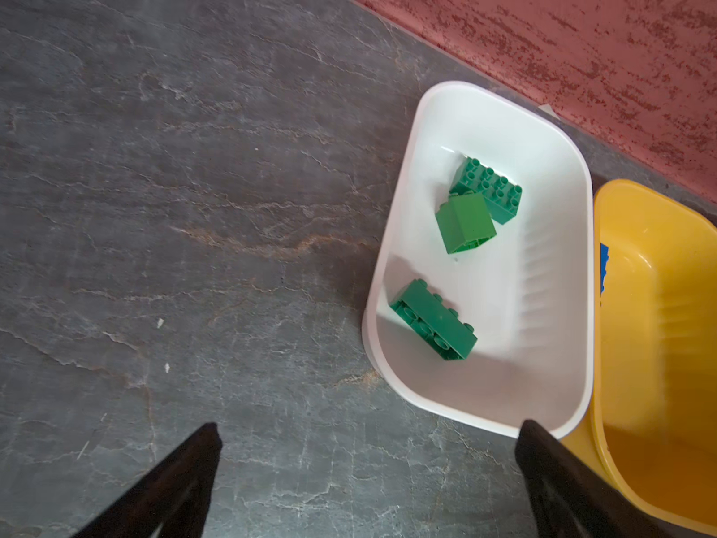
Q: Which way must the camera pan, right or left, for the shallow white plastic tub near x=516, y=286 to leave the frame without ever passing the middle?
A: left
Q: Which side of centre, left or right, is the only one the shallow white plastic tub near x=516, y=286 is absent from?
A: left
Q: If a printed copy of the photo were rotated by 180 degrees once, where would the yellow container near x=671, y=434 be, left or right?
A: left
